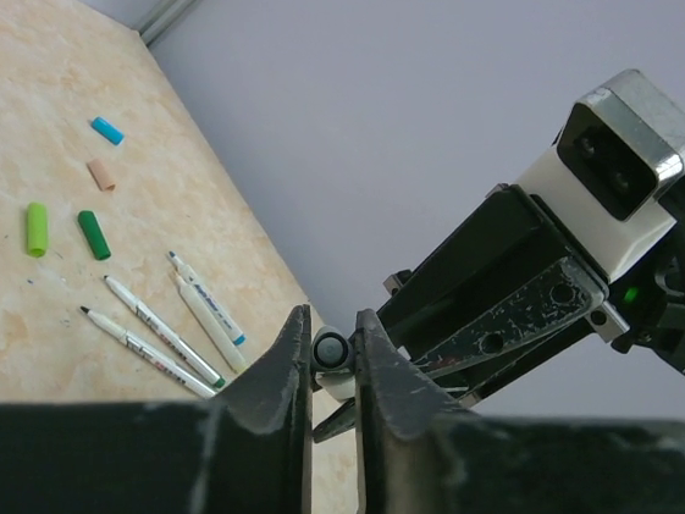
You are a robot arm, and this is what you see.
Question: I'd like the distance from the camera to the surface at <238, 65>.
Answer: 29.2 inches.

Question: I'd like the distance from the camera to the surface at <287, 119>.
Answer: 28.7 inches.

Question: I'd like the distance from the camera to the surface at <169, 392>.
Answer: 14.0 inches.

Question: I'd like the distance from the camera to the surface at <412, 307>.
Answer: 8.1 inches.

